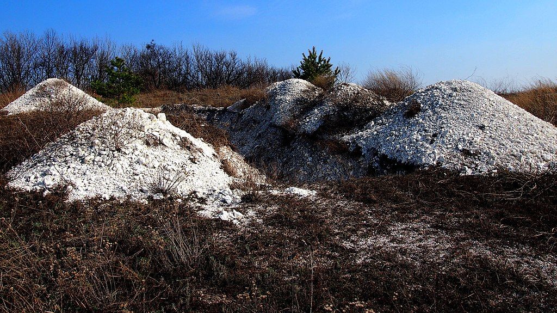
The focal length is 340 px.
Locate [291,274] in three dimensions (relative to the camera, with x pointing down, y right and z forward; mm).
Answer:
(1194, 129, 3443)

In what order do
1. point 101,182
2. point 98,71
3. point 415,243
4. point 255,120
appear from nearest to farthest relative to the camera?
point 415,243
point 101,182
point 255,120
point 98,71

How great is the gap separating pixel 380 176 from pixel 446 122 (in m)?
2.27

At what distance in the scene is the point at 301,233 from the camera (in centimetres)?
441

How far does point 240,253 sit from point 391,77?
375 inches

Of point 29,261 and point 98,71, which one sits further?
point 98,71

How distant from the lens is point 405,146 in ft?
24.2

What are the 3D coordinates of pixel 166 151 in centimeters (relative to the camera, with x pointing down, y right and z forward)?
(-10, -222, 678)

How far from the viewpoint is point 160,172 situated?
20.0 ft

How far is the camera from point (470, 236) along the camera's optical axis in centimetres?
428

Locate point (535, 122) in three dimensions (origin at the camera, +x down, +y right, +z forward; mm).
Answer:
(-774, 5808, 7695)

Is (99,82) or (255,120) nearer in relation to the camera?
(255,120)

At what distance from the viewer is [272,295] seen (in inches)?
123

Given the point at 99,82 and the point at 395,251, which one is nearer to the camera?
the point at 395,251

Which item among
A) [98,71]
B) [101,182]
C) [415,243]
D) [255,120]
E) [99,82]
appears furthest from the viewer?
[98,71]

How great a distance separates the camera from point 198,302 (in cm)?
301

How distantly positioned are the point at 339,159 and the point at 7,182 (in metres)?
6.46

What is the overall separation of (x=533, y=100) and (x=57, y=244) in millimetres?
12552

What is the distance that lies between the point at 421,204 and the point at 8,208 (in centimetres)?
596

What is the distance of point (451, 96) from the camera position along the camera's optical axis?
28.3 feet

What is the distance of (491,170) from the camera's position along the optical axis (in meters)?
6.20

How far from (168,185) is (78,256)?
229 cm

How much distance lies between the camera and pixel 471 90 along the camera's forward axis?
8742mm
